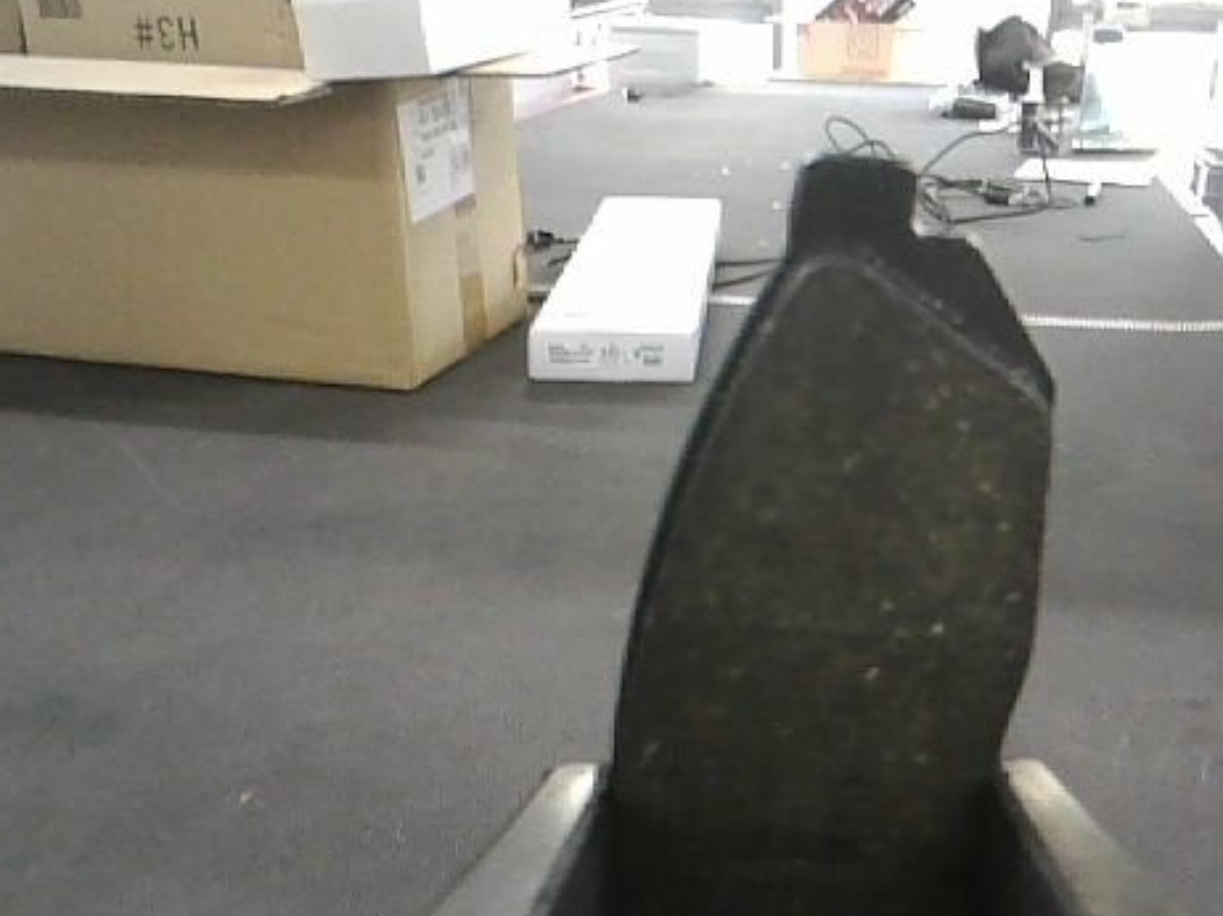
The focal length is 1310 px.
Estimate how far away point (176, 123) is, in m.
1.02
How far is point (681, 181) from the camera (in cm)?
212.7
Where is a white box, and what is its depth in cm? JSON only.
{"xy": [620, 316], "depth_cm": 113.6}
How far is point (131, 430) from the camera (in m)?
0.99
